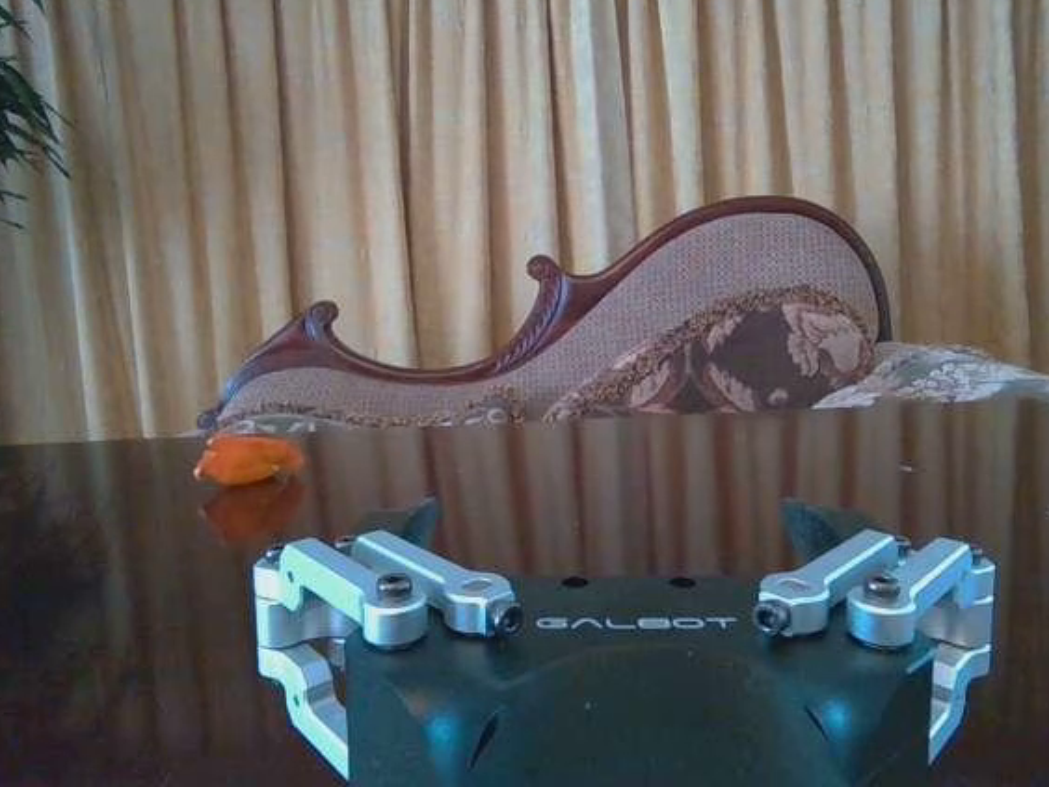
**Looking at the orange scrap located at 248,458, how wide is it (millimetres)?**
32 mm

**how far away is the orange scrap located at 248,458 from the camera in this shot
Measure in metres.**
0.454 m

